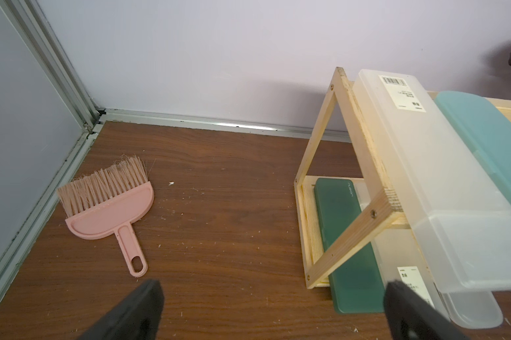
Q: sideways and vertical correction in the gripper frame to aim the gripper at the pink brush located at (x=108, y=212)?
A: Go 258 mm left and 142 mm down.
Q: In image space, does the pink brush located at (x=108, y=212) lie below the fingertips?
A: No.
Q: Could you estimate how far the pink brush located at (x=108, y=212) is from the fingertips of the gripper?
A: My estimate: 361 mm.
